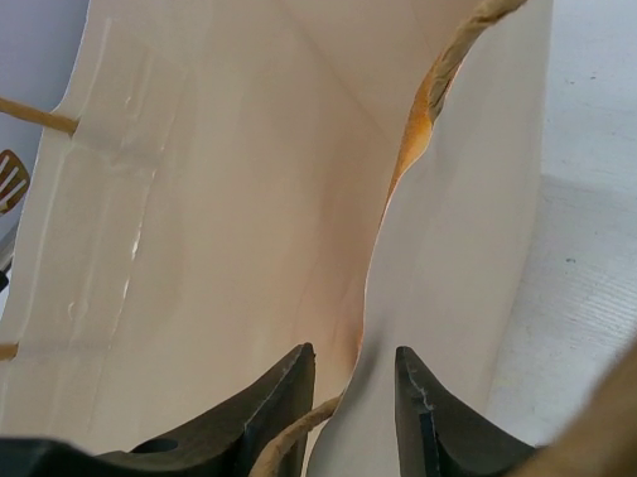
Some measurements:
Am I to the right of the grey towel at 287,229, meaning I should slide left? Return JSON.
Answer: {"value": null}
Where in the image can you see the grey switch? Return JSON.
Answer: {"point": null}
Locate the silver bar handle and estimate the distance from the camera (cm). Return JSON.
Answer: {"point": null, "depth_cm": null}
What's the lateral misalignment of the paper bag at 197,218 relative to the jaws in cm? Return JSON. Count right as positive.
Answer: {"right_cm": -7.4}
